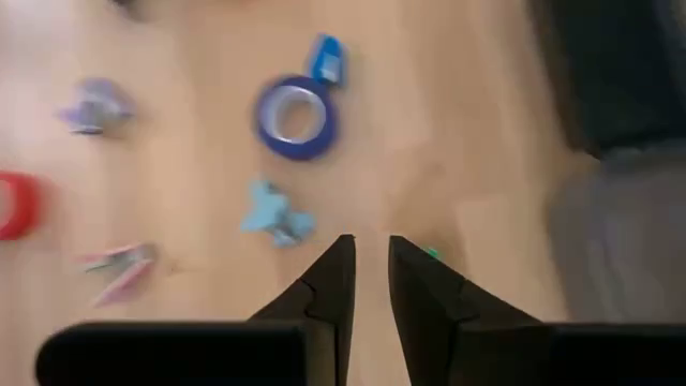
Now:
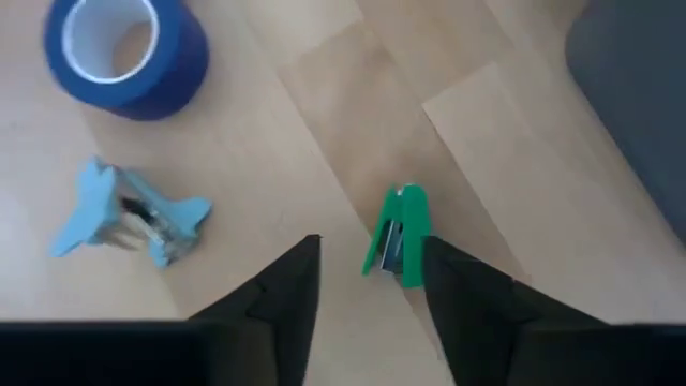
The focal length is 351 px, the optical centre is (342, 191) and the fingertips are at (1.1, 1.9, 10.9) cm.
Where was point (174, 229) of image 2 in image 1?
[292, 229]
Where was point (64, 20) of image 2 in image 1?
[267, 102]
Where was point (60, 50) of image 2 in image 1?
[258, 116]
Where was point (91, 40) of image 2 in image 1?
[276, 113]
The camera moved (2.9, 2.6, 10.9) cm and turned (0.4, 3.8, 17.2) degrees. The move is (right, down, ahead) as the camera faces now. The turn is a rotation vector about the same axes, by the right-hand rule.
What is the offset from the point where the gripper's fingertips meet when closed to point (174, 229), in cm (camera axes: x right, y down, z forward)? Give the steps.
Same point in image 1: (292, 229)
Lens distortion: small
With the camera's turn undone = (292, 229) rotated by (-0.4, -3.8, -17.2) degrees = (282, 249)
Parallax in x = 282 - 174 = 108 px
Pixels from centre = 282 - 342 = -60 px
Depth = (focal length * move right - pixels from centre * move ahead) / parallax = (351 * 2.9 - (-60) * 10.9) / 108 = (1017.9 - (-654)) / 108 = 1671.9 / 108 = 15.5 cm
Right of the camera = (x - centre x) * depth / focal length = (174 - 342) * 15.5 / 351 = -7.4 cm
Down from the camera = (y - centre y) * depth / focal length = (229 - 191) * 15.5 / 351 = 1.7 cm
From the fingertips = (right, down, depth) - fingertips = (-7.4, 1.7, 15.5) - (1.1, 1.9, 10.9) = (-8.5, -0.2, 4.6) cm
Between the fingers? no
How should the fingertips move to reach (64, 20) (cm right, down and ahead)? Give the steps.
Same point in image 1: (267, 102)
Lens distortion: small
With the camera's turn undone = (267, 102) rotated by (-0.4, -3.8, -17.2) degrees = (220, 133)
Parallax in x = 220 - 64 = 156 px
Pixels from centre = 220 - 342 = -122 px
Depth = (focal length * move right - pixels from centre * move ahead) / parallax = (351 * 2.9 - (-122) * 10.9) / 156 = (1017.9 - (-1329.8)) / 156 = 2347.7 / 156 = 15.0 cm
Right of the camera = (x - centre x) * depth / focal length = (64 - 342) * 15.0 / 351 = -11.9 cm
Down from the camera = (y - centre y) * depth / focal length = (20 - 191) * 15.0 / 351 = -7.3 cm
From the fingertips = (right, down, depth) - fingertips = (-11.9, -7.3, 15.0) - (1.1, 1.9, 10.9) = (-13.0, -9.2, 4.1) cm
Between the fingers? no
